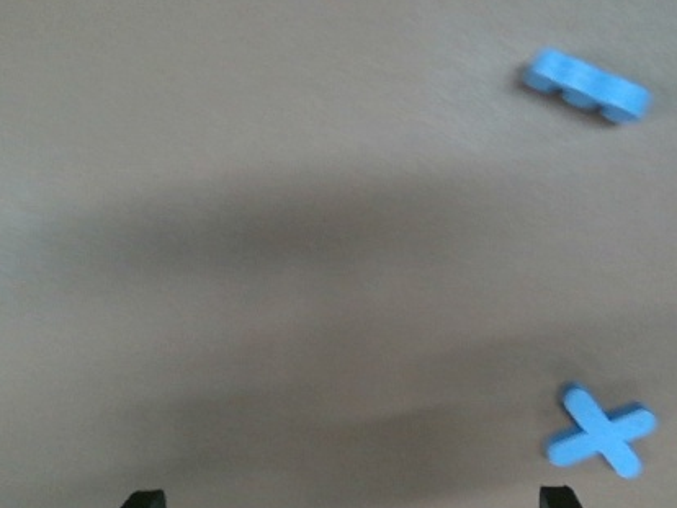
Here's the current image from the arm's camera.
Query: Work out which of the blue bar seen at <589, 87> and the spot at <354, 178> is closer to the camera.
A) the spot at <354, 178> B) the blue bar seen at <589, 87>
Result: B)
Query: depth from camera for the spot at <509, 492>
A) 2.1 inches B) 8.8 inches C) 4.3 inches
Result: B)
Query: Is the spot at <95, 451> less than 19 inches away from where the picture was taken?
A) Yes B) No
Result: A)
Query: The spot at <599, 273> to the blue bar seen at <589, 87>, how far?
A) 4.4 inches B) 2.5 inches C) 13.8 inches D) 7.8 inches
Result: B)
